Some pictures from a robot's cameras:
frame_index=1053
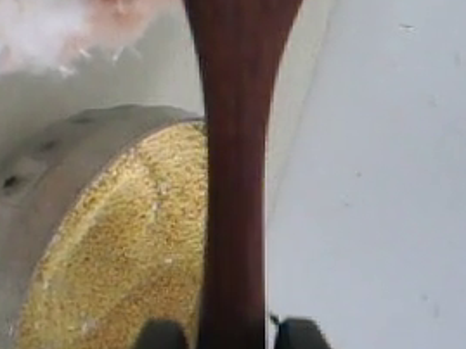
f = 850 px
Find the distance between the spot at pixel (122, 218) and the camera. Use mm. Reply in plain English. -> It's 335 millimeters away.
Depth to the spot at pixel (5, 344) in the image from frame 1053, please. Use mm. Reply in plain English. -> About 269 millimeters from the camera.
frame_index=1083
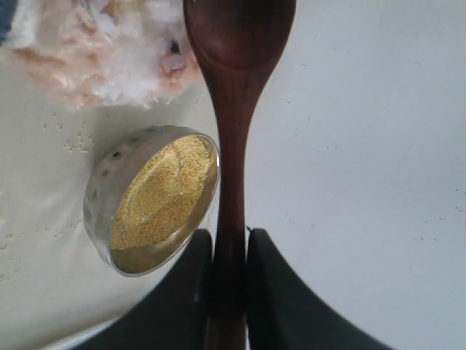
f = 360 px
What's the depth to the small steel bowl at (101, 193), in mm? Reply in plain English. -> Maybe 268 millimeters.
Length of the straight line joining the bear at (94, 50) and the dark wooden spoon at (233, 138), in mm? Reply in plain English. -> Best guess: 64 millimeters.
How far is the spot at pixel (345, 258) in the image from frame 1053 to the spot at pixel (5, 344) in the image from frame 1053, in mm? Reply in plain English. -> About 289 millimeters.
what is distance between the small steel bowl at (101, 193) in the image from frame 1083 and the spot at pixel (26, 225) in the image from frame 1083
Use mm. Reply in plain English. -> The distance is about 66 millimeters.
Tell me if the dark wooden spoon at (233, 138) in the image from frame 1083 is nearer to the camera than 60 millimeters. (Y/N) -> N.
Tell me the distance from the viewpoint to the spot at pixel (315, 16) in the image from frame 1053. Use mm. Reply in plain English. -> Approximately 493 millimeters.
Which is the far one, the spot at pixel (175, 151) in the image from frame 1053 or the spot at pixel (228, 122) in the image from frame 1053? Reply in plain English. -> The spot at pixel (175, 151) in the image from frame 1053 is further.
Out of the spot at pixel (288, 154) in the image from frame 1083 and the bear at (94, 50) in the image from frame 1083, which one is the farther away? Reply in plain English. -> The more distant is the spot at pixel (288, 154) in the image from frame 1083.
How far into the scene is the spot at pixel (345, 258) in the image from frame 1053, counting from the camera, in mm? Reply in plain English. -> Looks like 522 millimeters.
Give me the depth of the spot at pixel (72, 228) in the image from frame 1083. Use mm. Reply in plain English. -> I'd estimate 318 millimeters.
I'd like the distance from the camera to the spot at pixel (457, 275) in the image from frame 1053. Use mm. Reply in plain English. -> 485 millimeters, roughly.
